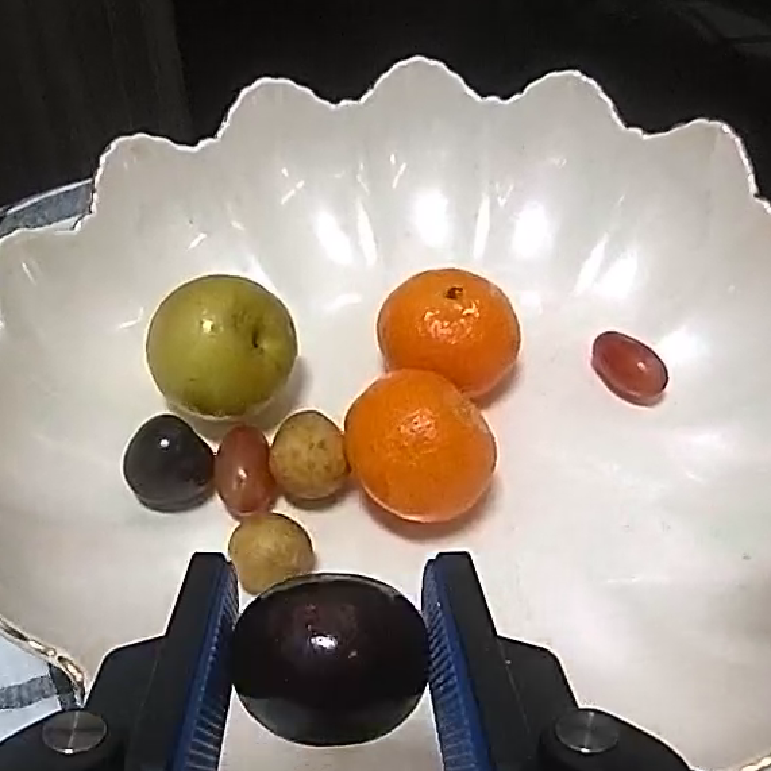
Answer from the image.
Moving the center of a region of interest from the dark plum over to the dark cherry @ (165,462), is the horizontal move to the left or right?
left
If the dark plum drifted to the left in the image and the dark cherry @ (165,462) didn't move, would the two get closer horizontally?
yes
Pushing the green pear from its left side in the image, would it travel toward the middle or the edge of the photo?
the middle
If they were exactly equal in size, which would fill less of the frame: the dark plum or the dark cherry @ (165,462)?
the dark cherry
